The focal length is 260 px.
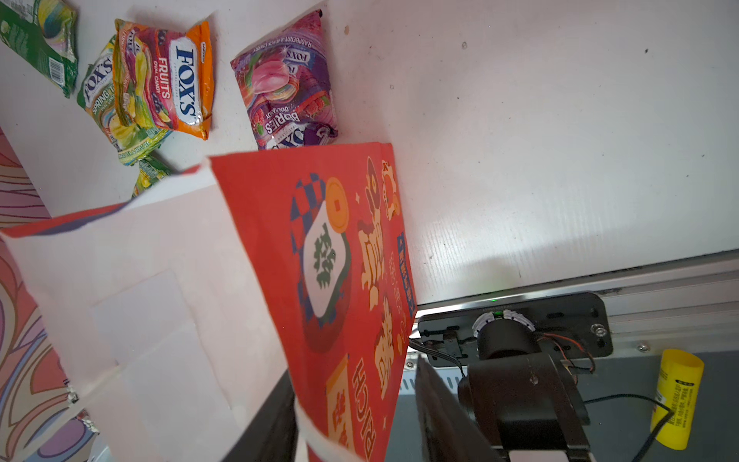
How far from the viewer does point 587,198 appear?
257 millimetres

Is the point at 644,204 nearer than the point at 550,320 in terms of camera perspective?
Yes

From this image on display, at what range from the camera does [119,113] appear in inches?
14.95

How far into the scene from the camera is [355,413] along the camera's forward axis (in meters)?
0.112

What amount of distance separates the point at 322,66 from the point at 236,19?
0.465 feet

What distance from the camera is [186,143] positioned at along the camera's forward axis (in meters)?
0.408

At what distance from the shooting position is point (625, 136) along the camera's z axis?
9.25 inches

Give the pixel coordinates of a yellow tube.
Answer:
(676,399)

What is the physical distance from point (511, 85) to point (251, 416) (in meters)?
0.392

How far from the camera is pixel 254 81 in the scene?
29.7 centimetres

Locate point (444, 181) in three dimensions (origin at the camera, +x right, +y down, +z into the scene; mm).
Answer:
(103, -53, 297)

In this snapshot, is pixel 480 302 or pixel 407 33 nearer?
pixel 407 33

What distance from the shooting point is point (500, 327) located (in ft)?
0.733

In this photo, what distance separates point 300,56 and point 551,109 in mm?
259

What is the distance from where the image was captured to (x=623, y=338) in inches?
10.87

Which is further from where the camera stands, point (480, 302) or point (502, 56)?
point (480, 302)

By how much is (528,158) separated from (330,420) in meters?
0.285

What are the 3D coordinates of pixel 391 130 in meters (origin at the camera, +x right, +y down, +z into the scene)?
(0.042, -0.109, 0.301)
